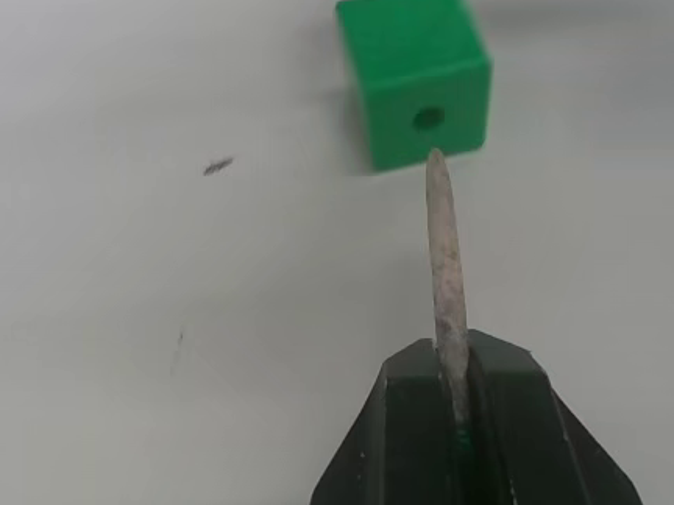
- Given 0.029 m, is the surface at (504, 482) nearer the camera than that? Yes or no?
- no
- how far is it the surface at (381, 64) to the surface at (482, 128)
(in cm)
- The actual distance between the surface at (381, 64) and the surface at (482, 128) is close to 2.9 cm.
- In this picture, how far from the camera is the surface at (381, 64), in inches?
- From the lens, the surface at (381, 64) is about 5.4 in away.
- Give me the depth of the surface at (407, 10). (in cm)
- The surface at (407, 10) appears at a camera distance of 14.5 cm.
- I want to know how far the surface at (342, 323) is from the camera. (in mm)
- From where the picture was taken, the surface at (342, 323) is about 130 mm away.
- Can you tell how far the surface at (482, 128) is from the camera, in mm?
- From where the picture was taken, the surface at (482, 128) is about 147 mm away.
